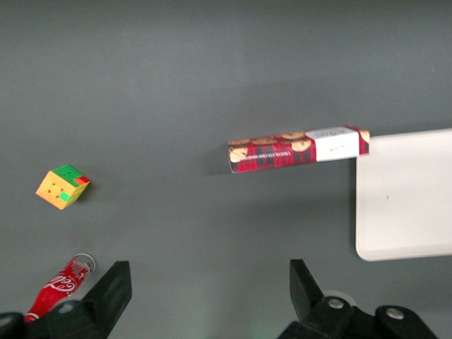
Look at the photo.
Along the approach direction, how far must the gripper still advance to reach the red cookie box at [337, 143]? 30.1 centimeters forward.
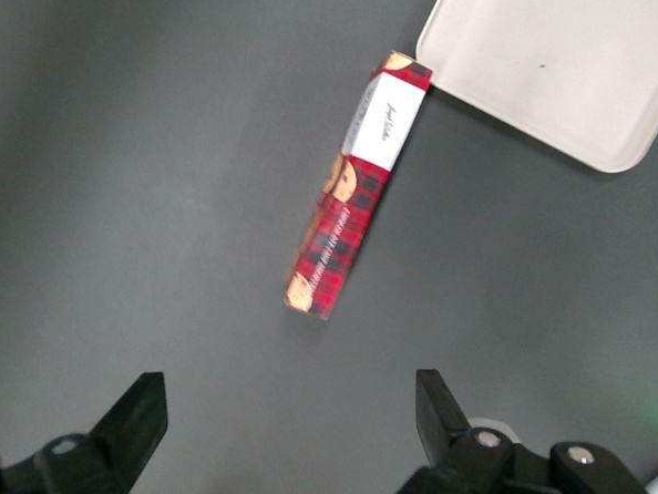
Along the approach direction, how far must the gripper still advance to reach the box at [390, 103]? 21.8 centimeters forward.
